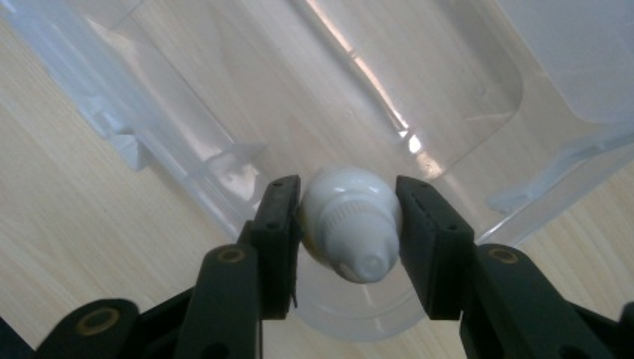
Question: Set the gripper width for the white bottle located at (349, 207): how wide is it?
A) 1.5 cm B) 2.6 cm C) 7.3 cm D) 4.3 cm
Answer: B

